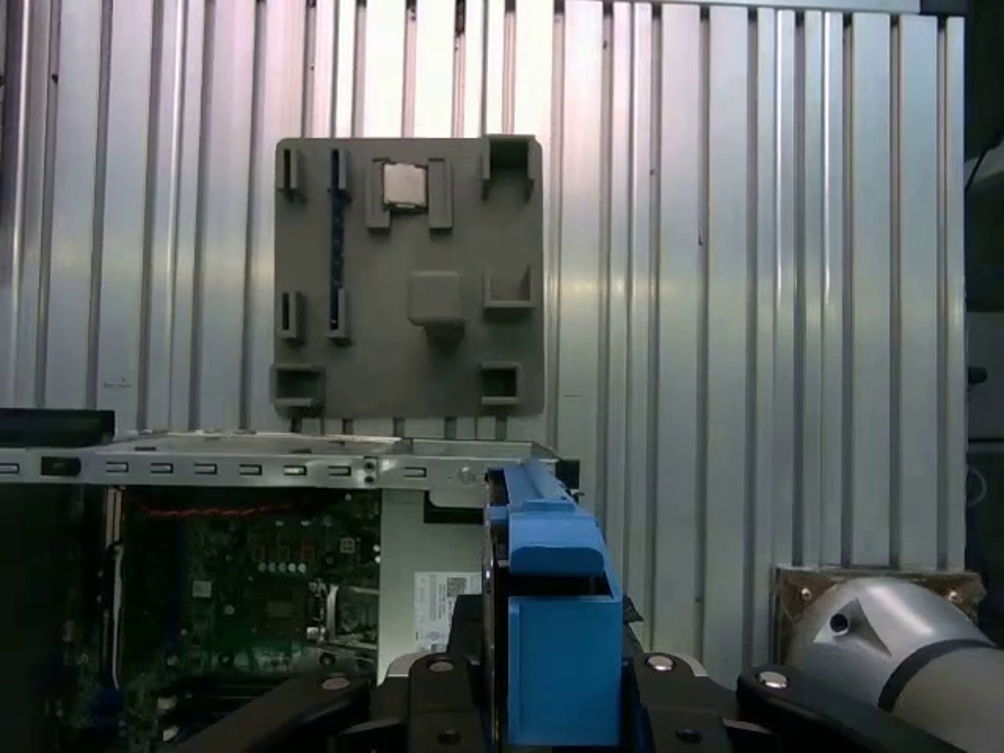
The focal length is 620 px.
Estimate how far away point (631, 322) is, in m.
0.493
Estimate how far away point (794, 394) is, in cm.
49.5
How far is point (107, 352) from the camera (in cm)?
47.9
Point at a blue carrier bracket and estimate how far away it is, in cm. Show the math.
Position in the image: (567, 615)
Edge pixels: (509, 603), (620, 602)
Apparent size = sqrt((620 - 509)**2 + (603 - 602)**2) = 111 px
Actual size ~ 2.1 cm
Depth = focal length * actual size / apparent size = 620 * 2.1 / 111 = 11.7 cm
